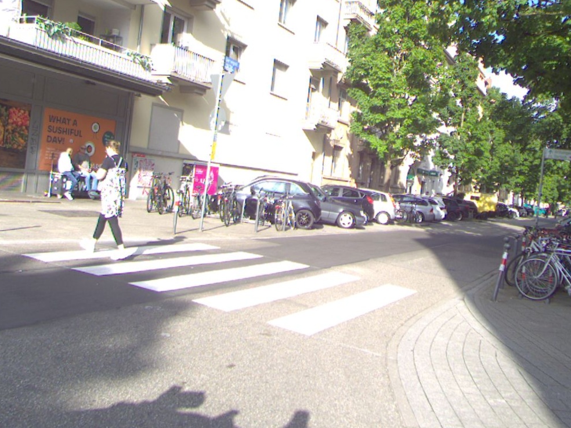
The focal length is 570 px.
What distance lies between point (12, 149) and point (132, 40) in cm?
558

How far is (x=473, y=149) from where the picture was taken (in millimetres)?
42086

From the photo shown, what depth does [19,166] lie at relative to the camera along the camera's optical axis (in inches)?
627

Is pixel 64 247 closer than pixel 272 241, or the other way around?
pixel 64 247

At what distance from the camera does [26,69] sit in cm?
1565

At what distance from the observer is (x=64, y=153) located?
1651 centimetres

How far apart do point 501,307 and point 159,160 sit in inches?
593

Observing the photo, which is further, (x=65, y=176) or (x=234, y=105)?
(x=234, y=105)

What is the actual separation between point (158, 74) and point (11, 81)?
5.38 m

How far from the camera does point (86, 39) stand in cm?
1621

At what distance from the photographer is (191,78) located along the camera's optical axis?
67.5 ft

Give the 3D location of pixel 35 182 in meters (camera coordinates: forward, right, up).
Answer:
(16.38, -7.02, 0.87)

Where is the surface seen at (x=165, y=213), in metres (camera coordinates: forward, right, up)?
(16.30, -3.36, 0.02)

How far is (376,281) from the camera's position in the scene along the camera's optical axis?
9558mm

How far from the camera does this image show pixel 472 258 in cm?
1548

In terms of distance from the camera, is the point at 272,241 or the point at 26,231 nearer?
the point at 26,231

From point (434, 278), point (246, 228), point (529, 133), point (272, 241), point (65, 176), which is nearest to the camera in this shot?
point (434, 278)

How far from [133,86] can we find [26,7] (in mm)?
4072

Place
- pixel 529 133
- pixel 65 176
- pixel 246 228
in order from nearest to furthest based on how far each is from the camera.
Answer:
pixel 246 228, pixel 65 176, pixel 529 133

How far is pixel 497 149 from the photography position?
186 ft

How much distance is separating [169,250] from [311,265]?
97.6 inches

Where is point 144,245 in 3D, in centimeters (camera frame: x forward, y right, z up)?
(1022, -247, -52)

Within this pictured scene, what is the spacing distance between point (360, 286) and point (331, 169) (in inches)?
1014
